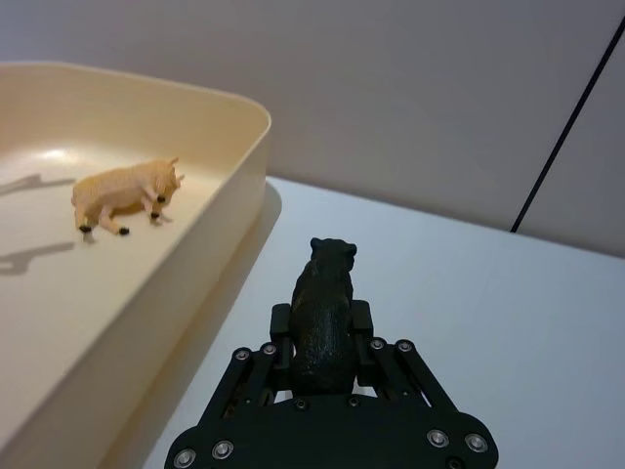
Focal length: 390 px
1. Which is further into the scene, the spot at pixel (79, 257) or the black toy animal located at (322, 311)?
The spot at pixel (79, 257) is further.
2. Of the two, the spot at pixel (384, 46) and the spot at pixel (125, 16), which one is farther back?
It's the spot at pixel (125, 16).
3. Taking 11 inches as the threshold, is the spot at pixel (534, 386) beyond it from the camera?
No.
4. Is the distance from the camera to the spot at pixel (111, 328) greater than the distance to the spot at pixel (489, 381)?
No.
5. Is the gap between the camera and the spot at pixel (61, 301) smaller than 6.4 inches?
No.
